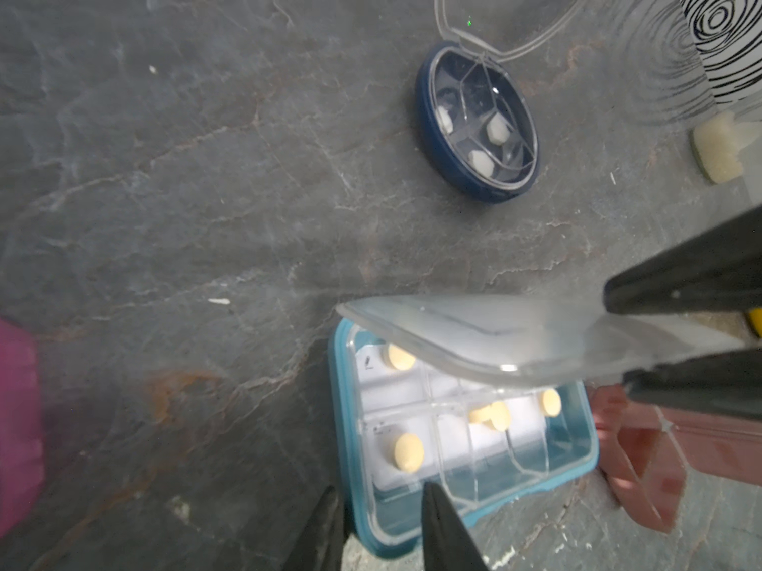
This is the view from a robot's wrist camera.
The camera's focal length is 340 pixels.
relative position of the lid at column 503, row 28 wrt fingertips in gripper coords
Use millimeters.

right by 78 millimetres, up by 138 millimetres, forward by 202 millimetres

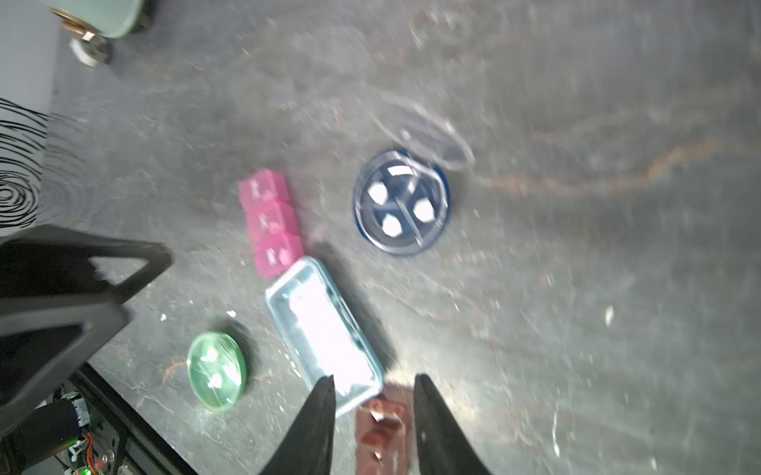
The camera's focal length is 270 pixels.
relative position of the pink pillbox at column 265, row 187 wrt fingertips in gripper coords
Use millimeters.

left by 98 millimetres, up by 18 millimetres, forward by 169 millimetres

